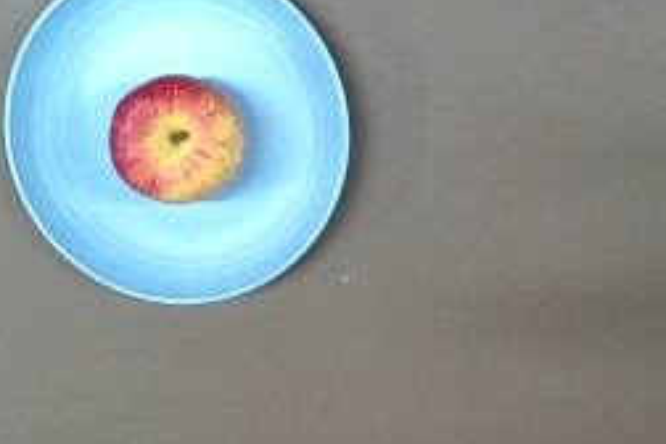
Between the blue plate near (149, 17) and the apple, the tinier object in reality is the apple.
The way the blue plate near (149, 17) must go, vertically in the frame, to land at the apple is down.
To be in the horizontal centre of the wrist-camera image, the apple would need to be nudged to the right.
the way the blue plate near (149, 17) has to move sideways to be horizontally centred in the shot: right.
